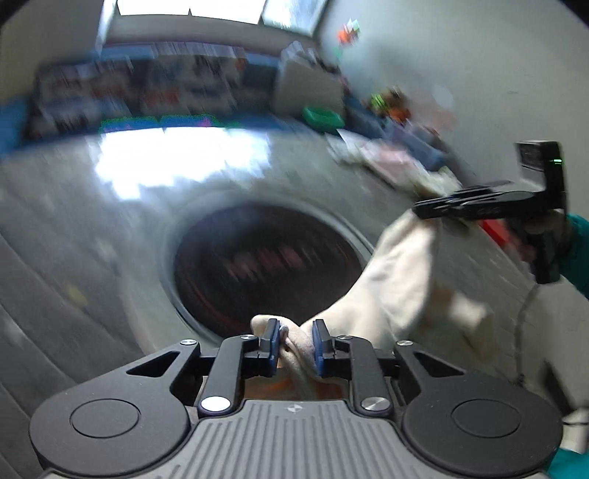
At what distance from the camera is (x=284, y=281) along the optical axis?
0.931 feet

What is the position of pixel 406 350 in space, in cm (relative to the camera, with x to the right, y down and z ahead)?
(4.0, 3.3, 9.0)

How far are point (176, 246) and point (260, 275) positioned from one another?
0.094m

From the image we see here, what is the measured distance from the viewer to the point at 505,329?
34.3 cm

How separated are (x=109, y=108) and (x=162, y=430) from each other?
1.595 metres

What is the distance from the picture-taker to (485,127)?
4.165 ft

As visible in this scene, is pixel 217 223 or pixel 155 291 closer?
pixel 155 291

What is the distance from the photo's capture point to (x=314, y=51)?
220.2 centimetres

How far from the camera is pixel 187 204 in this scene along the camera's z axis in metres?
0.320

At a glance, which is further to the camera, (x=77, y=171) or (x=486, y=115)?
(x=486, y=115)

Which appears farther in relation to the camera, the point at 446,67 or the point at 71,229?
the point at 446,67

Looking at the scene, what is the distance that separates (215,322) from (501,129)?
1.837 m

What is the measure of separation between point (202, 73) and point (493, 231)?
1875 millimetres

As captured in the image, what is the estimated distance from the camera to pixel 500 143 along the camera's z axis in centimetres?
121.7

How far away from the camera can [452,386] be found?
62 millimetres

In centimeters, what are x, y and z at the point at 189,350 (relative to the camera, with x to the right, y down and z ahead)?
(-3.7, 3.2, 8.7)

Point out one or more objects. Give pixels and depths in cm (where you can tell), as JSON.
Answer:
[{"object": "cream-coloured garment", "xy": [397, 280]}, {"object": "grey table", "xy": [110, 228], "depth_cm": 25.3}, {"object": "green basin", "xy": [321, 118], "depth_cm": 162.1}]

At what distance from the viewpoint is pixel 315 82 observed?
1.694m
